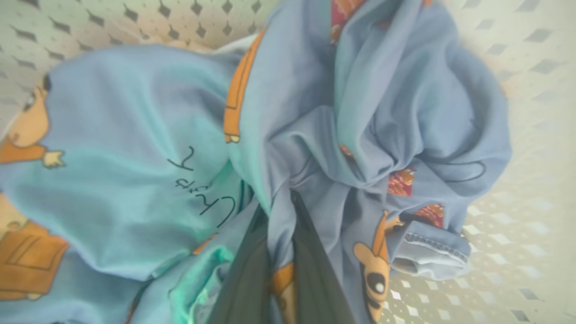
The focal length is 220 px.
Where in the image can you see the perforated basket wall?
[517,225]

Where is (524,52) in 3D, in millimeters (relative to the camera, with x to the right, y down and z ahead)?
(87, -37, 75)

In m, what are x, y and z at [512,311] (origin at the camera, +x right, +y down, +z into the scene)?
(0.116, 0.080, 0.105)

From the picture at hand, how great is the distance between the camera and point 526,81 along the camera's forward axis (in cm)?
8.0

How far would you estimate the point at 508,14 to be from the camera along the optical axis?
6.9cm

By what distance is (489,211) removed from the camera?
0.369ft

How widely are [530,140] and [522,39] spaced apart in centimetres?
4.2

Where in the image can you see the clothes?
(135,158)

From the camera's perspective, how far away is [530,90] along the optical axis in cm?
8.0

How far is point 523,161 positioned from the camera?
94 millimetres

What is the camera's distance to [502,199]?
0.11 metres

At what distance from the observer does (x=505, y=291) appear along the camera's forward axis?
0.357ft

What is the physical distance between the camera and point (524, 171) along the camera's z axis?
0.09 meters
